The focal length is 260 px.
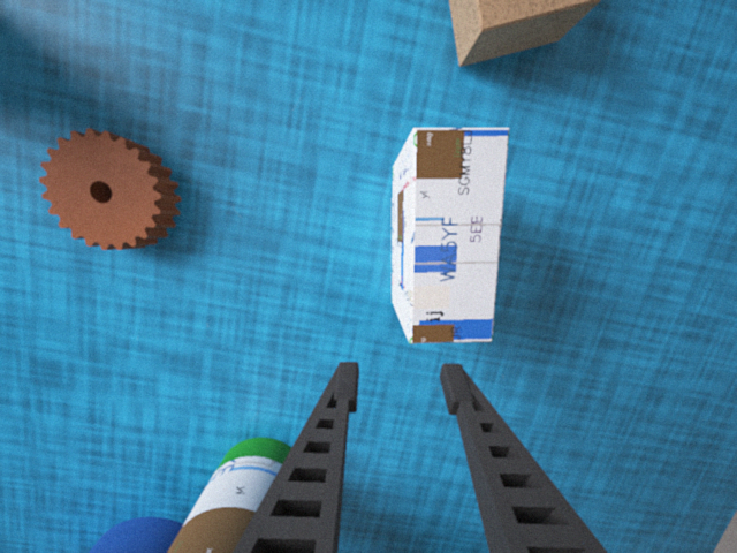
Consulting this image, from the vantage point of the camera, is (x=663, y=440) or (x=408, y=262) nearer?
(x=408, y=262)

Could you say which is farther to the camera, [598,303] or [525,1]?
[598,303]

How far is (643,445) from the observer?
0.185 meters

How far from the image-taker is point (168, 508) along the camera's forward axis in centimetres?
18.4

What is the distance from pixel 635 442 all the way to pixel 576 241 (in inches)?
6.11

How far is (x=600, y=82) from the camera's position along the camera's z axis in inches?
5.51

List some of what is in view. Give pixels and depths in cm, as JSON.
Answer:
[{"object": "box", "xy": [448, 233], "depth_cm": 9.2}, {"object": "gear", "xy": [90, 191], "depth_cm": 12.9}]

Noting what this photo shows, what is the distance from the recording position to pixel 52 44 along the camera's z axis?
13.0 cm

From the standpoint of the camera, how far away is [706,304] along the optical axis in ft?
0.544

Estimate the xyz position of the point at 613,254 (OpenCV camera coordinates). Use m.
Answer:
(0.148, -0.014, 0.158)

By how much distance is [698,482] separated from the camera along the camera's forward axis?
192mm

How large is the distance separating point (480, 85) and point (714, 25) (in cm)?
12.5

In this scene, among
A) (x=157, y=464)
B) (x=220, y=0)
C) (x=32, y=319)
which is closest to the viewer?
(x=220, y=0)

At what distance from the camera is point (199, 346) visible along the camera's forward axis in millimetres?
162

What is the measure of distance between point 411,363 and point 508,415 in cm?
7.8

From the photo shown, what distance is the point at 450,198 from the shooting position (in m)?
0.090

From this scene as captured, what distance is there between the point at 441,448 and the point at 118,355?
218 millimetres

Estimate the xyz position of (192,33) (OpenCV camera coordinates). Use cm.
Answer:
(-8.8, -12.1, 13.1)
